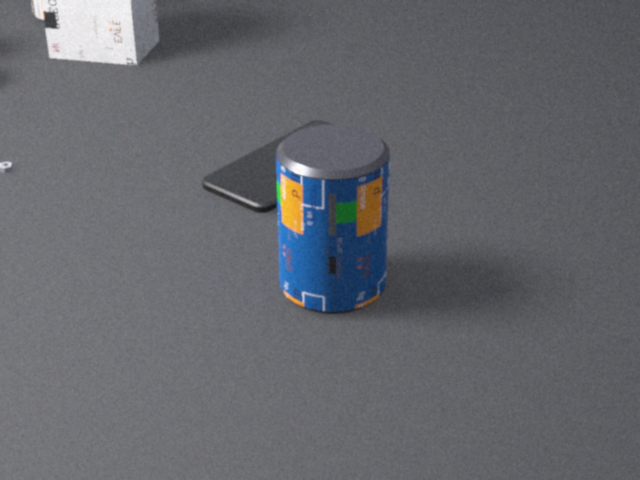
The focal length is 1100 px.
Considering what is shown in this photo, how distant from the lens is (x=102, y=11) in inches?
42.94

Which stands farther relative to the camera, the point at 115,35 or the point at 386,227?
the point at 115,35

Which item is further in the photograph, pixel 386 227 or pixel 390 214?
pixel 390 214

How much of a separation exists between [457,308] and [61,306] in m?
0.27

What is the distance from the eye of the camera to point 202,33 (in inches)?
46.81

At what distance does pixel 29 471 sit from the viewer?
24.42 inches

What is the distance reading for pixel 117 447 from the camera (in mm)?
637

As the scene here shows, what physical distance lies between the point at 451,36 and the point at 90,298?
0.57 m

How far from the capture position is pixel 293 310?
0.75m

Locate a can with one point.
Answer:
(332, 217)

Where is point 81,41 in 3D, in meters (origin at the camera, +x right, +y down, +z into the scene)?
(-0.240, -0.200, 1.113)

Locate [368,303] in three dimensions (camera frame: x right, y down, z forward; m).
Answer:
(0.033, 0.043, 0.749)

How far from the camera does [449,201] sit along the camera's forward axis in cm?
87.7

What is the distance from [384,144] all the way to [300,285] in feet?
0.36

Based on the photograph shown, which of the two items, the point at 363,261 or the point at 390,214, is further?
the point at 390,214

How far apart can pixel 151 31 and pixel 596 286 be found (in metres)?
0.58

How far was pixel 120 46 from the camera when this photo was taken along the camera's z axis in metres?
1.11

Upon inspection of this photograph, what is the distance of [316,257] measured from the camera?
72.1cm
